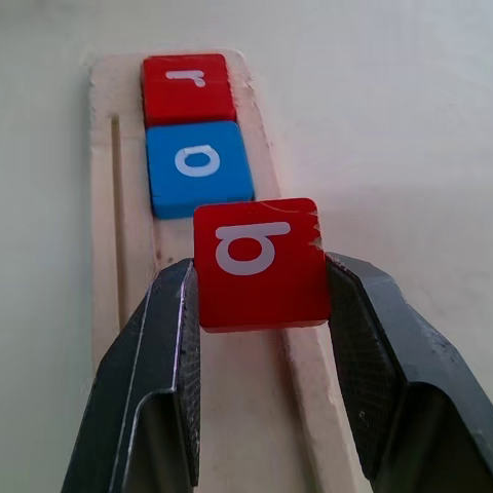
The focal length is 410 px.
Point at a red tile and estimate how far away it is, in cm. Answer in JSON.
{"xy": [260, 257], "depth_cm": 9.4}
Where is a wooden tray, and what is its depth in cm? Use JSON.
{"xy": [275, 431], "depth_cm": 9.9}
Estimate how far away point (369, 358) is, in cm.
6.7
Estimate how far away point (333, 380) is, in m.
0.10
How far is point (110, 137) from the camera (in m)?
0.14
